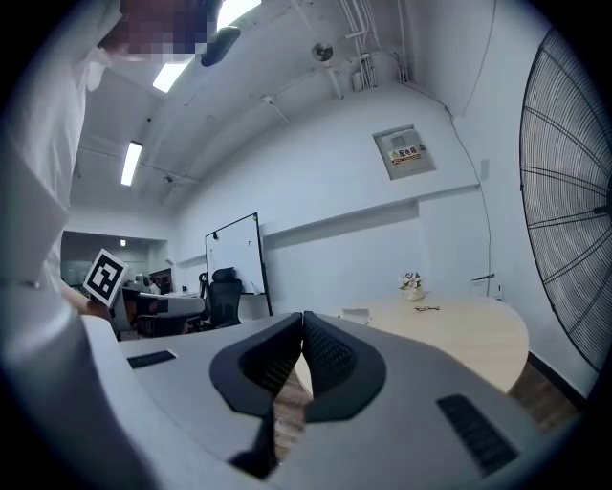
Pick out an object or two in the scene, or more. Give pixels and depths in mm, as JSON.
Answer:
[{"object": "small flower pot", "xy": [411, 282], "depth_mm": 720}]

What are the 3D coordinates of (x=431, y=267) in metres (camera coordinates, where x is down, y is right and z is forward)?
(0.209, 1.091, 1.012)

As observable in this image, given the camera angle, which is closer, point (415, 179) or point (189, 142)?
point (415, 179)

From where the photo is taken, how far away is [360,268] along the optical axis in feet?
4.35

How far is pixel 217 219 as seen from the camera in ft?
7.25

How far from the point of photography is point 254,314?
187.8cm

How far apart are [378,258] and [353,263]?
240mm

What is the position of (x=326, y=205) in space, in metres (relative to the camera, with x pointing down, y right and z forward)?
(-0.368, 0.198, 1.358)

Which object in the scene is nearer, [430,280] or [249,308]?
[430,280]

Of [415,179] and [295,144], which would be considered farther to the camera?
[295,144]

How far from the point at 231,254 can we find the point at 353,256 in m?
1.47

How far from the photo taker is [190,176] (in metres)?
2.45

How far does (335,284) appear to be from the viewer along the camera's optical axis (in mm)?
1426

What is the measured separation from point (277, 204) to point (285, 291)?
3.415 feet

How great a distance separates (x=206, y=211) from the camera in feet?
8.02

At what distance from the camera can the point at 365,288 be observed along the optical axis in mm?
1287

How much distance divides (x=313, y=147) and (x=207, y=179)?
2421 mm

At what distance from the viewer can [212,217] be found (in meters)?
2.30
